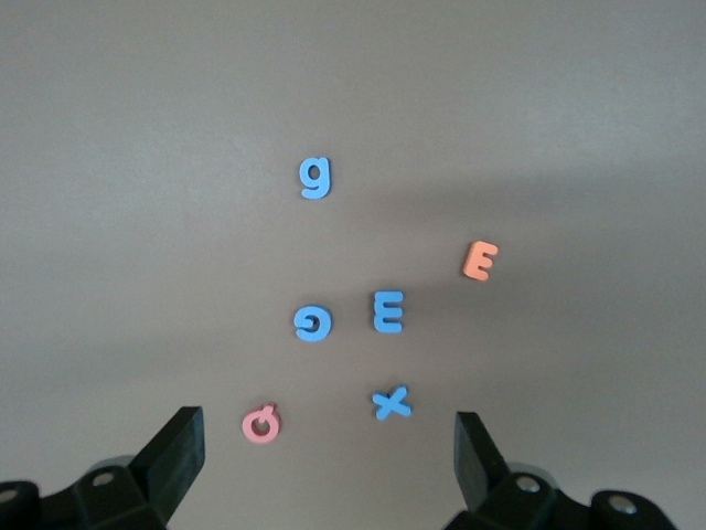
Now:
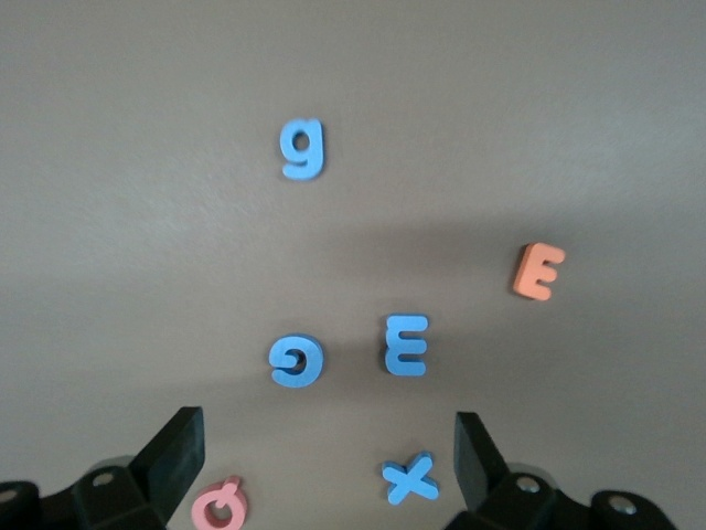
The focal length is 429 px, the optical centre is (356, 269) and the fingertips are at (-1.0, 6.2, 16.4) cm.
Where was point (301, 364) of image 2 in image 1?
[316, 325]
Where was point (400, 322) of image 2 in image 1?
[384, 296]
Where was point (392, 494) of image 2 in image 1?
[379, 412]
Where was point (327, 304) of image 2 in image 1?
[333, 283]
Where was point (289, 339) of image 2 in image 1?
[307, 308]
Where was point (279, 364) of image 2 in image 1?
[301, 325]
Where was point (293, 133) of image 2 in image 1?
[309, 166]
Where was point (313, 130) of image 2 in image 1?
[323, 165]
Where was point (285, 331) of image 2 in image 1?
[304, 303]
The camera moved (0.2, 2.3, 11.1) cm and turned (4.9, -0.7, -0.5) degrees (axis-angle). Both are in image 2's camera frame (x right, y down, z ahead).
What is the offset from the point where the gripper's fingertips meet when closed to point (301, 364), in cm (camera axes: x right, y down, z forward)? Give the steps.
Same point in image 1: (316, 325)
Lens distortion: small
Corrected for the turn = (316, 325) rotated by (-4.9, 0.7, 0.5) degrees = (320, 362)
Shift in x = 320 - 301 = 19 px
Pixels from centre = 320 - 356 = -36 px
Depth = (focal length * move right - pixels from centre * move ahead) / shift = (429 * 0.2 - (-36) * 11.1) / 19 = (85.8 - (-399.6)) / 19 = 485.4 / 19 = 25.5 cm
Right of the camera = (x - centre x) * depth / focal length = (301 - 356) * 25.5 / 429 = -3.3 cm
Down from the camera = (y - centre y) * depth / focal length = (364 - 269) * 25.5 / 429 = 5.6 cm
From the fingertips = (right, down, depth) - fingertips = (-3.3, 5.6, 25.5) - (-1.0, 6.2, 16.4) = (-2.3, -0.6, 9.1) cm
Between the fingers? no
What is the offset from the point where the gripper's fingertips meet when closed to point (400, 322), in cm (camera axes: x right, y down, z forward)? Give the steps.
Same point in image 1: (384, 296)
Lens distortion: small
Corrected for the turn = (384, 296) rotated by (-4.9, 0.7, 0.5) degrees = (389, 333)
Shift in x = 389 - 400 = -11 px
Pixels from centre = 389 - 356 = 33 px
Depth = (focal length * move right - pixels from centre * move ahead) / shift = (429 * 0.2 - 33 * 11.1) / (-11) = (85.8 - 366.3) / (-11) = -280.5 / (-11) = 25.5 cm
Right of the camera = (x - centre x) * depth / focal length = (400 - 356) * 25.5 / 429 = 2.6 cm
Down from the camera = (y - centre y) * depth / focal length = (322 - 269) * 25.5 / 429 = 3.2 cm
From the fingertips = (right, down, depth) - fingertips = (2.6, 3.2, 25.5) - (-1.0, 6.2, 16.4) = (3.6, -3.0, 9.1) cm
Between the fingers? no
